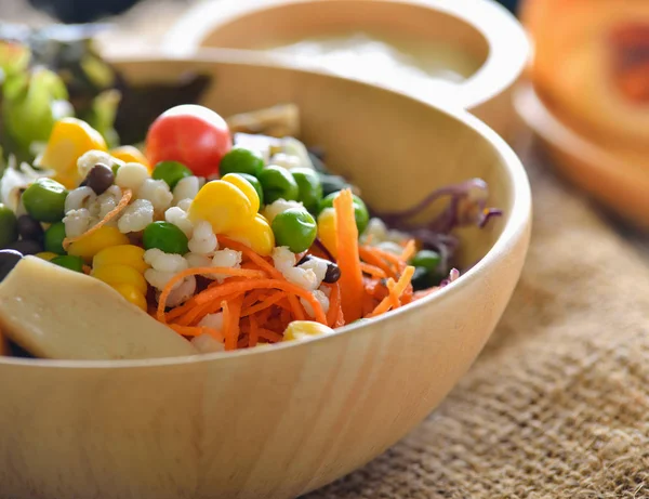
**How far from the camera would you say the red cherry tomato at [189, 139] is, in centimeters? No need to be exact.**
28 centimeters

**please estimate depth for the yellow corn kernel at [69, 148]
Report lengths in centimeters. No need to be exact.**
27 centimeters

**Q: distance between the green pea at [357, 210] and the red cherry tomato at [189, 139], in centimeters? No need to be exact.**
4 centimeters

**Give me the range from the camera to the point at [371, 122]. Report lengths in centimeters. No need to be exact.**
32 centimeters

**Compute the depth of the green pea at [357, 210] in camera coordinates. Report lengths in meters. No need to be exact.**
0.28 meters

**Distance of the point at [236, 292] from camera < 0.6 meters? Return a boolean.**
true

